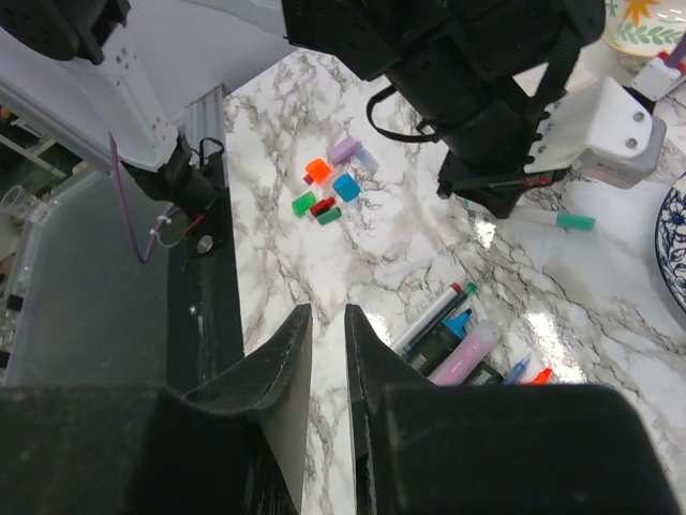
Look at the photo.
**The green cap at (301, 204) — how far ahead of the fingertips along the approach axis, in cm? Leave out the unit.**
33.2

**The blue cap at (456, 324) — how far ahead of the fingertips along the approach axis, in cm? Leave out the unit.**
12.3

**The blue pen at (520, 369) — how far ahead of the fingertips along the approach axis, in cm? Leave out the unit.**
7.5

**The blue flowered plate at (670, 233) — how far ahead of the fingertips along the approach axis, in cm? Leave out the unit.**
14.9

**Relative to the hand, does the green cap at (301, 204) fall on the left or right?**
left

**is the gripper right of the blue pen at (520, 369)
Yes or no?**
No

